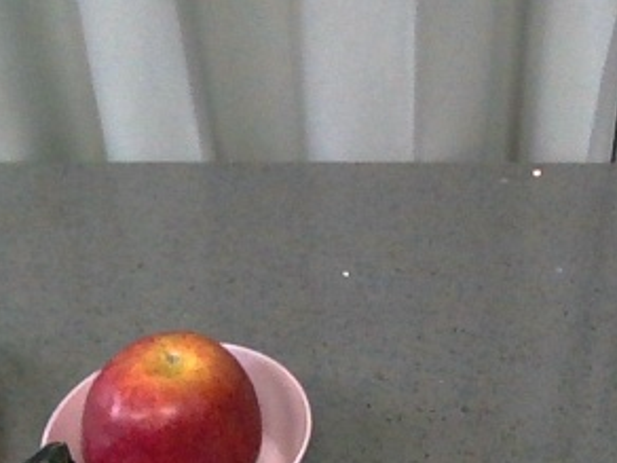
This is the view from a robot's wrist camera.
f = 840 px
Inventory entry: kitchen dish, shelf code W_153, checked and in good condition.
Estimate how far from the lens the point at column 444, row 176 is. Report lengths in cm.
about 70.3 centimeters
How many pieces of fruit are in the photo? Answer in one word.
One
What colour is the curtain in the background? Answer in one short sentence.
The curtain is a pale greyish white.
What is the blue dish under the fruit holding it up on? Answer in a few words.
The dish is pink, on a grey surface.
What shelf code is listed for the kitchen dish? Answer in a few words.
W_153
